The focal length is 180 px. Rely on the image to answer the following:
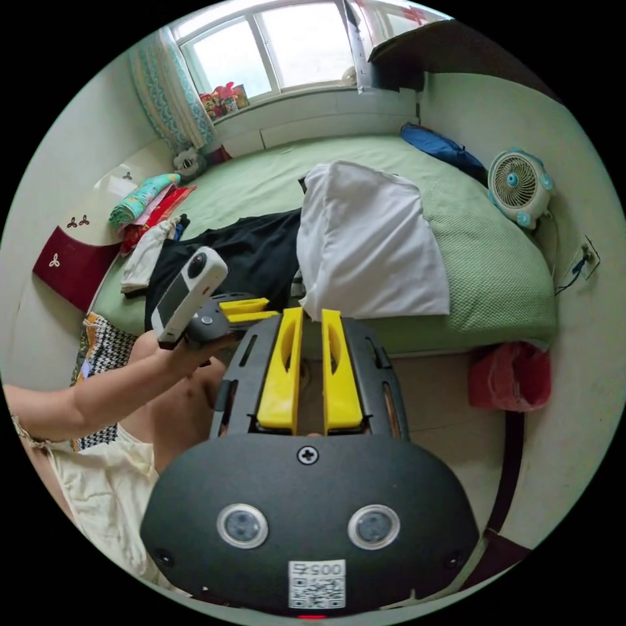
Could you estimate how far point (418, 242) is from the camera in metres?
0.33

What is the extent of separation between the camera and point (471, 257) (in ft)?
1.17

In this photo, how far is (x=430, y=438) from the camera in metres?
0.63

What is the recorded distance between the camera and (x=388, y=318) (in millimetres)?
357

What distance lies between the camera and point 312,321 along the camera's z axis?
15.40 inches

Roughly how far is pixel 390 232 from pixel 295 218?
1.033 ft

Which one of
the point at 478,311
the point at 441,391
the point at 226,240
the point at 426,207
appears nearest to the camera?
the point at 478,311

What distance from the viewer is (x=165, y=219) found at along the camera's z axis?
944mm

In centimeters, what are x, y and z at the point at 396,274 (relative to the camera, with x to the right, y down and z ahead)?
(16.2, -8.4, 33.5)

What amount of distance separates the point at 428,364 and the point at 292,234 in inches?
32.85

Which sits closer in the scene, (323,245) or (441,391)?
(323,245)

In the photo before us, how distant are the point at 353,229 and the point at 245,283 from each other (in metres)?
0.29

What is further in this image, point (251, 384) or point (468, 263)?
point (468, 263)

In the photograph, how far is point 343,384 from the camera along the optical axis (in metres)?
0.07

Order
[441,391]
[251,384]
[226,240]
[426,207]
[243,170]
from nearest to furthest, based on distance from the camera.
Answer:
[251,384]
[426,207]
[226,240]
[441,391]
[243,170]

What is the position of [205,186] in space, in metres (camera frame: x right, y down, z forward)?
(-0.874, -1.044, 1.079)

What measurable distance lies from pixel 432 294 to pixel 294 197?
23.31 inches

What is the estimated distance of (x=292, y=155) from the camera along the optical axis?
980 millimetres

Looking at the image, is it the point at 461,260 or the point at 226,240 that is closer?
the point at 461,260

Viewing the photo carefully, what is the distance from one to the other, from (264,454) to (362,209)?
0.45 meters

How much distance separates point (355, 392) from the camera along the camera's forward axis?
71 mm

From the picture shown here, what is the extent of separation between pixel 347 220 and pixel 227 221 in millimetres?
550

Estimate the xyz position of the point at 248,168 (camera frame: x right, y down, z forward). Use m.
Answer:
(-0.484, -1.082, 1.021)
